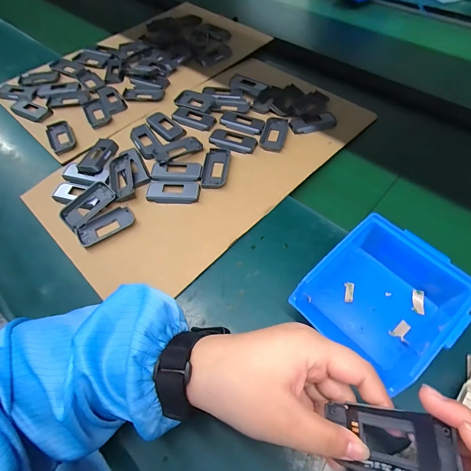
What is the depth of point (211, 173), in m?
0.443
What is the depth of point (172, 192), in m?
0.421
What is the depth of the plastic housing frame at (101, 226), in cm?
40.9
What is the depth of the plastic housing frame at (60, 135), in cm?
50.3
